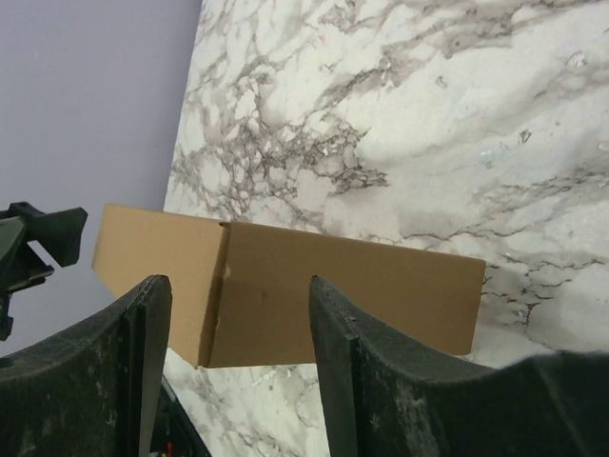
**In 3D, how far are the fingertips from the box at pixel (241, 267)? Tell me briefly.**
Measured from the fingertips, the box at pixel (241, 267) is 2.1 cm away.

